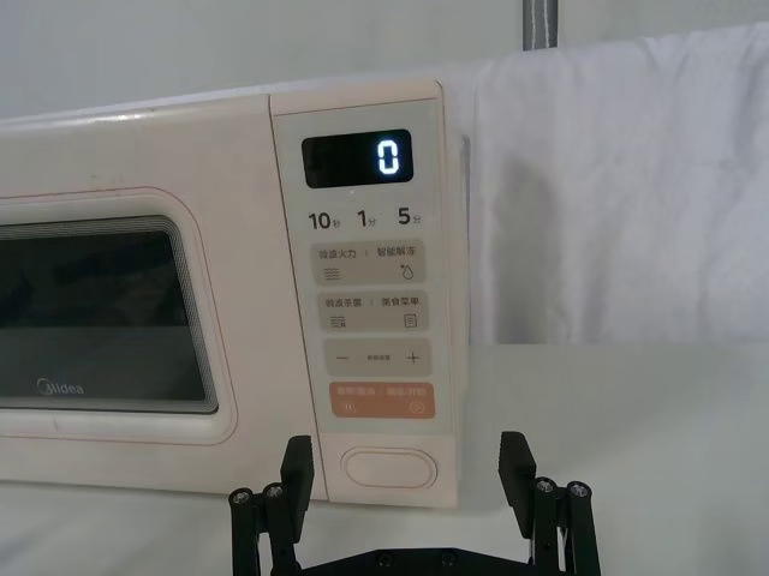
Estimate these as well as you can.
<question>How long is the orange key located at (382, 400) at its longest point (centimetres)? Roughly is fine. Leave out the unit.</question>
<answer>6</answer>
<question>What would the wide oval button located at (387, 466) measure tip to tip (centimetres)? Roughly is fine. Leave out the unit.</question>
<answer>6</answer>
<question>I'd like the distance from the camera to the orange key located at (382, 400). I need it in centimetres. Roughly is fine. Leave out the unit.</question>
<answer>26</answer>
